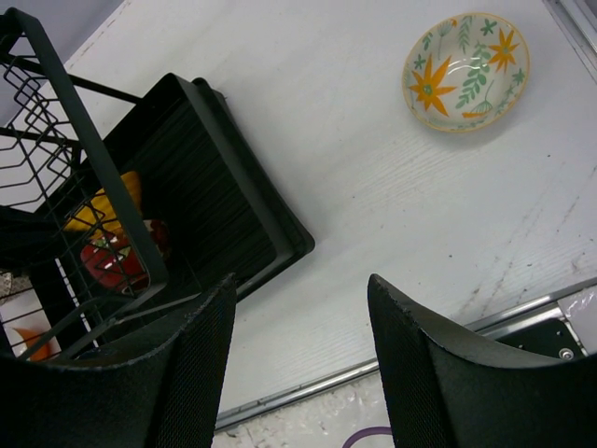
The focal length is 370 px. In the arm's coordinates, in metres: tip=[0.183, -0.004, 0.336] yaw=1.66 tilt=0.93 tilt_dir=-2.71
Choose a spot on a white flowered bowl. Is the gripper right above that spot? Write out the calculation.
White flowered bowl: at (466, 70)
Spot straight below the gripper: (415, 239)
Gap right in the image ≈ 0.058 m
Gap up in the image ≈ 0.193 m
Image right, in the arm's axes = (cos(yaw), sin(yaw)) = (cos(1.66), sin(1.66)) = (-0.089, 0.996)
Image up, in the arm's axes = (-sin(yaw), cos(yaw)) = (-0.996, -0.089)
Move = gap right · image right + gap up · image up = 0.058 · (-0.089, 0.996) + 0.193 · (-0.996, -0.089) = (-0.197, 0.041) m
Target = tip + move = (0.183, -0.004) + (-0.197, 0.041) = (-0.014, 0.037) m
Distance to move = √((-0.197)² + 0.041²) = 0.201 m
Lined up (within 0.02 m)? 0.201 ≥ 0.02, so no
